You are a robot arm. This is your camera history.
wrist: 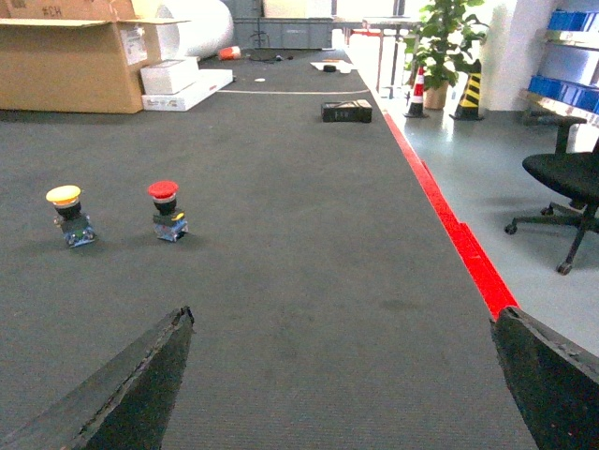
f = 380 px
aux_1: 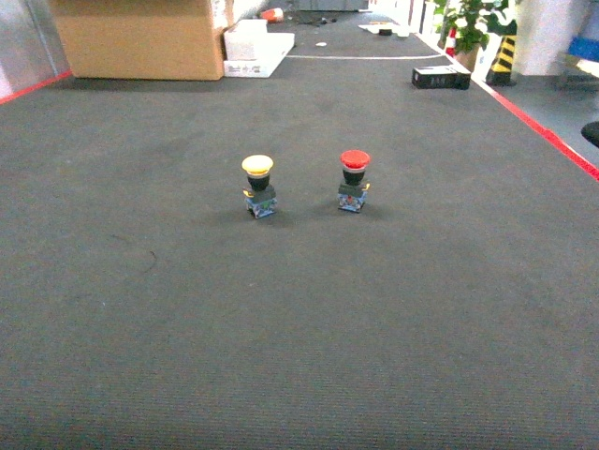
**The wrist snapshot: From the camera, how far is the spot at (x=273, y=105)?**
The spot at (x=273, y=105) sits about 125.7 centimeters away.

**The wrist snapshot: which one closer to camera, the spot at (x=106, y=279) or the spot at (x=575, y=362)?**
That's the spot at (x=575, y=362).

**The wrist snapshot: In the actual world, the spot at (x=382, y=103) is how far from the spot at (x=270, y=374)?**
Best guess: 112.4 centimeters.

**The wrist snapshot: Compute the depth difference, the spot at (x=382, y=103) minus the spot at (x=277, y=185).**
Around 55.5 centimeters, I think.

